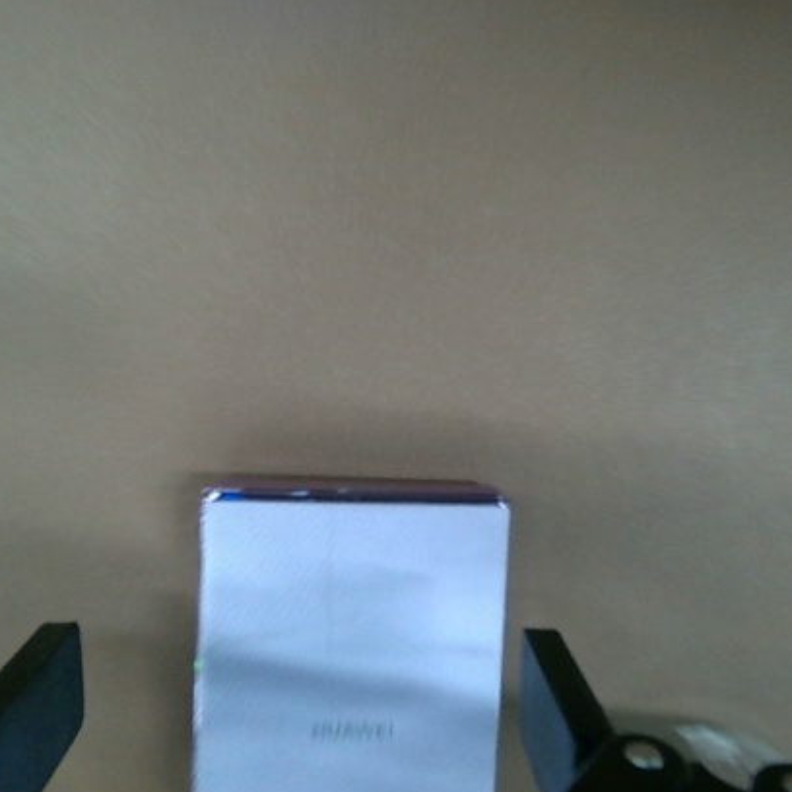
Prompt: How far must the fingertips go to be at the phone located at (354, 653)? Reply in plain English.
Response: The distance separating the phone located at (354, 653) from the fingertips is 2.4 cm.

